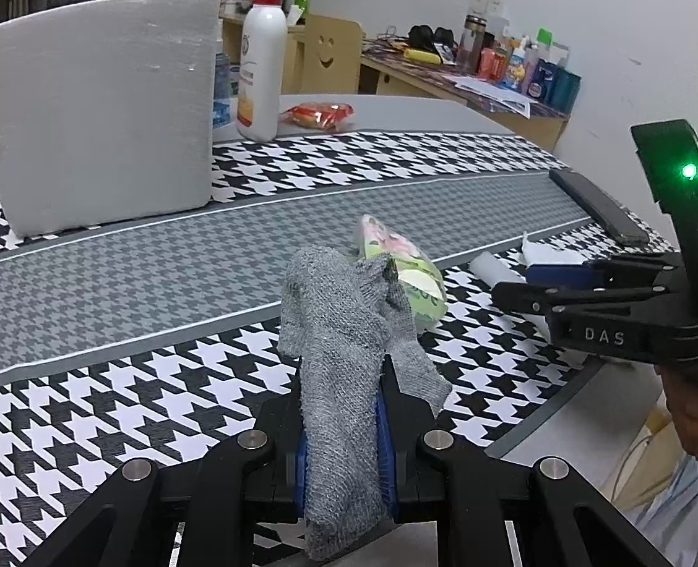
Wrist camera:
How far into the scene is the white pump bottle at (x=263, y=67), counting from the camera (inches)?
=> 12.6 in
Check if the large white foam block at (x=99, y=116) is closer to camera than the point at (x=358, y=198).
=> yes
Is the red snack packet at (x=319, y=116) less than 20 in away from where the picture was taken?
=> yes
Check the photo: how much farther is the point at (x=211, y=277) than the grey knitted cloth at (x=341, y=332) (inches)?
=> 4.7 in
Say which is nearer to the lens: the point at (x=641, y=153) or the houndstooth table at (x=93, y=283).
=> the point at (x=641, y=153)
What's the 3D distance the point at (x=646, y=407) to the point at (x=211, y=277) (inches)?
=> 11.9 in
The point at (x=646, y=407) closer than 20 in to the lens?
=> yes
